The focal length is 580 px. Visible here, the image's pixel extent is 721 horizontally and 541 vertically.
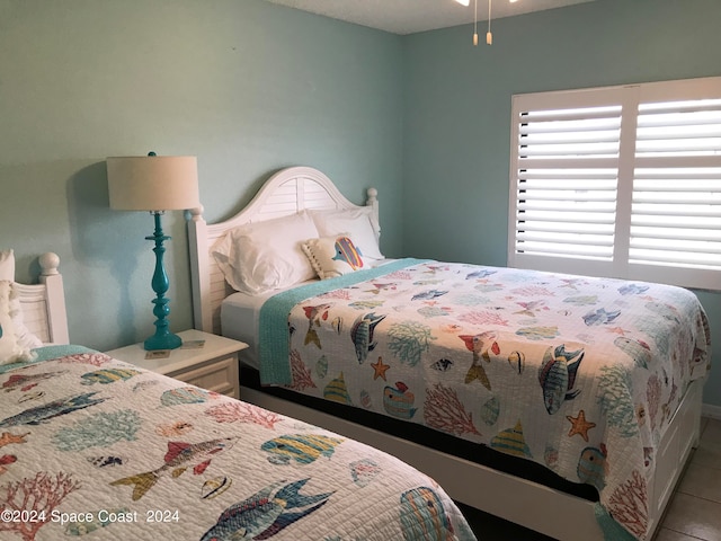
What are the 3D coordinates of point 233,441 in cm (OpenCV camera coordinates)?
(-31, 42, 142)

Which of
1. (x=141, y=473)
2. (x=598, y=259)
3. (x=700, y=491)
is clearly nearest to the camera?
(x=141, y=473)

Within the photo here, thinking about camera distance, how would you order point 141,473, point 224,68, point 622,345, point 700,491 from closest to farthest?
point 141,473, point 622,345, point 700,491, point 224,68

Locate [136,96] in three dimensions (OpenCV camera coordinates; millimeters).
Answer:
(-1069, -832, 2768)

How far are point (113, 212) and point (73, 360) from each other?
92cm

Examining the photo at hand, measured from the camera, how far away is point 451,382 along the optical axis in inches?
89.0

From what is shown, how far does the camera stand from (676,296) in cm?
278

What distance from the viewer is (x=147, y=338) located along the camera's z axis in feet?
9.43

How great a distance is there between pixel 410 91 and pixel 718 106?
208 centimetres

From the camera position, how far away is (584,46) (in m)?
3.63

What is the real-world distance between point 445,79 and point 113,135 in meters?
2.48

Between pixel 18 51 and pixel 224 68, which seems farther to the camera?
pixel 224 68

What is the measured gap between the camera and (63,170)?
8.28ft

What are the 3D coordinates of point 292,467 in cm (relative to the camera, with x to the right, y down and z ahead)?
(-15, 44, 129)

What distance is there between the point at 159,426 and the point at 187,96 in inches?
79.3

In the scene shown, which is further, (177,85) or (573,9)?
(573,9)

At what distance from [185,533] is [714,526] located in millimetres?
2275

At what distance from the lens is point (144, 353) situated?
8.79 feet

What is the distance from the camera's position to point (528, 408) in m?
2.09

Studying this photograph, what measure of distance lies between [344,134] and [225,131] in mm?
1043

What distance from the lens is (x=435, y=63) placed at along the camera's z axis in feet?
14.0

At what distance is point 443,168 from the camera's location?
14.3ft

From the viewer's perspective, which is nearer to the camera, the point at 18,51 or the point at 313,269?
the point at 18,51
